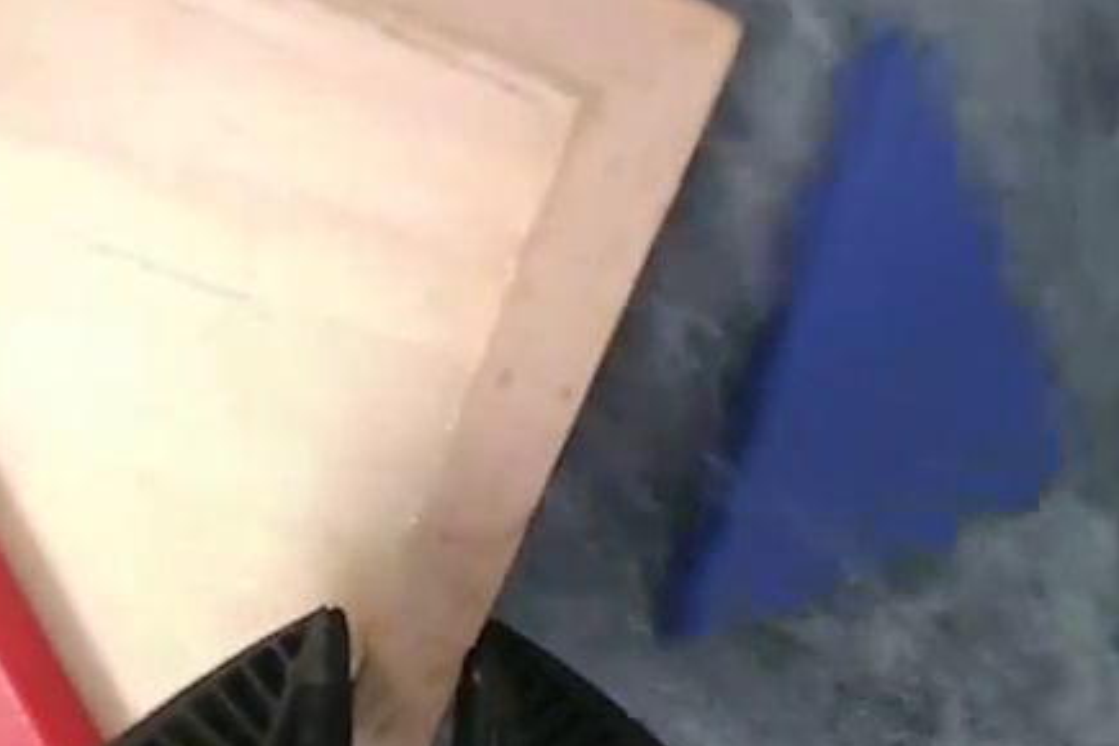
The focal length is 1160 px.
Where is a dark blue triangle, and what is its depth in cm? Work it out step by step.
Position in the image: (893, 407)
Edge pixels: (771, 332), (1056, 430)
Apparent size = √((1056 - 771)² + (430 - 332)²) = 301 px
Actual size ≈ 3.4 cm
Distance = focal length × actual size / apparent size = 1160 × 3.4 / 301 = 13.1 cm
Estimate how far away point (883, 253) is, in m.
0.126
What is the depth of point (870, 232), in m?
0.125
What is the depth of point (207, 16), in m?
0.122
